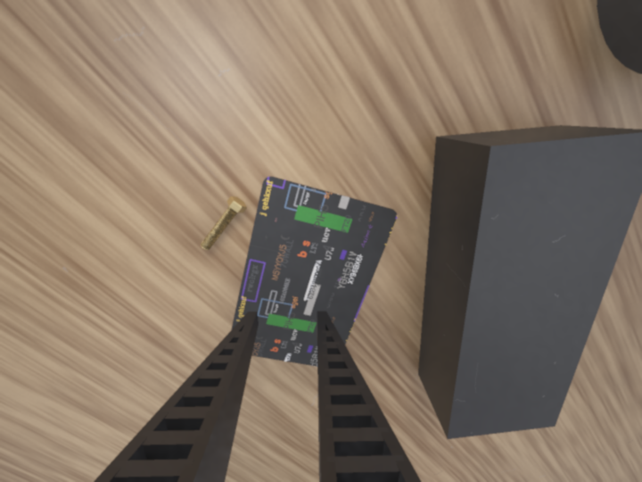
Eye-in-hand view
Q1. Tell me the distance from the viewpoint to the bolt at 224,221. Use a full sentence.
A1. Relative to the camera, the bolt at 224,221 sits at a depth of 10.9 centimeters.

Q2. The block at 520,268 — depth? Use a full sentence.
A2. From the viewpoint of this photo, the block at 520,268 is 9.1 centimeters away.

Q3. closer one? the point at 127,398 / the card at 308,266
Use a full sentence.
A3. Of the two, the point at 127,398 and the card at 308,266, the one nearest the camera is the card at 308,266.

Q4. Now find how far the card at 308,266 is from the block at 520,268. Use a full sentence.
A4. The distance of the block at 520,268 from the card at 308,266 is about 7.4 centimeters.

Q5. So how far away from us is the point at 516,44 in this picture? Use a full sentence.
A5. Seen from the camera, the point at 516,44 lies at a depth of 9.6 centimeters.

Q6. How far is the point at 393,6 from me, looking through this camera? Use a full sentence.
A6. As far as I can tell, the point at 393,6 is 9.0 centimeters from the camera.

